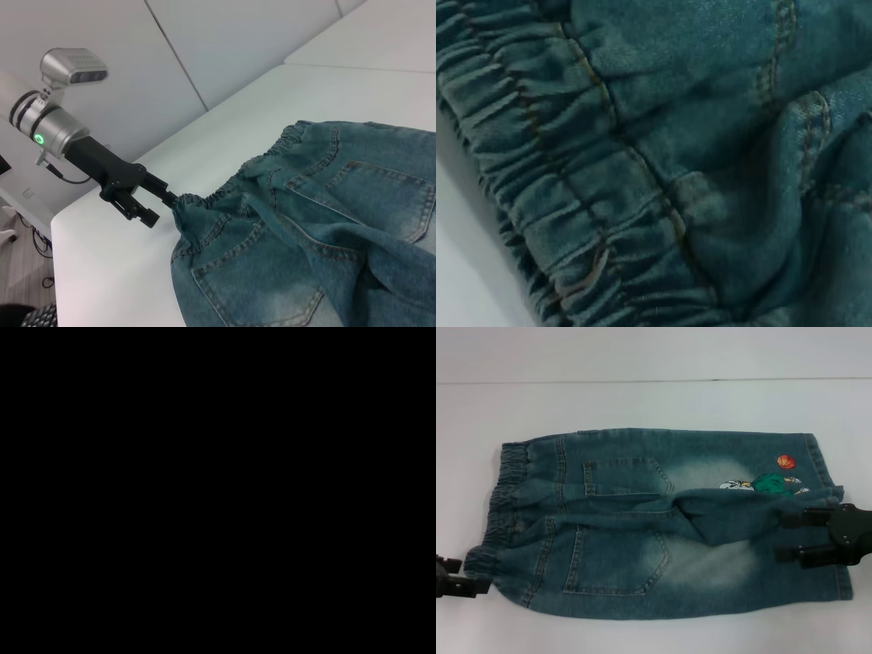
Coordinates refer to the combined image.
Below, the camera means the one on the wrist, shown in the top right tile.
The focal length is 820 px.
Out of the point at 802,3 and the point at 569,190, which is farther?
the point at 802,3

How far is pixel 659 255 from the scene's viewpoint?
226 millimetres

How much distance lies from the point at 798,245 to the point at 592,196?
6.4 centimetres

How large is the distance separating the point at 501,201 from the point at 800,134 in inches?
3.87

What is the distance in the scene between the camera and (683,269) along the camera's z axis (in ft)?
0.745

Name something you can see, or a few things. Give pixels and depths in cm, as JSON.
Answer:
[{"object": "waistband", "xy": [554, 180], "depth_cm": 22.5}]

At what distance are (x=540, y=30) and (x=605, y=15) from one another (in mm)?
22

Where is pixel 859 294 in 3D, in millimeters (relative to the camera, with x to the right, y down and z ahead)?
(57, 37, 239)

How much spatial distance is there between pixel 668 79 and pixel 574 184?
0.160 ft

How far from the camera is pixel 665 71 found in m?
0.251

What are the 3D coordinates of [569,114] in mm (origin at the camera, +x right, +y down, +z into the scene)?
(-24, -14, 234)

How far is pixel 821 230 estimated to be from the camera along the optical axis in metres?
0.254

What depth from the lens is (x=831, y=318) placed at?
232 mm

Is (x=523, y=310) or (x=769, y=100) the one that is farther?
(x=769, y=100)

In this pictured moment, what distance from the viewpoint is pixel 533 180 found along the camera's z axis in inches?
8.81

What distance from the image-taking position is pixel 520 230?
21.8cm

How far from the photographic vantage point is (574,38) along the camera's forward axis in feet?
0.805
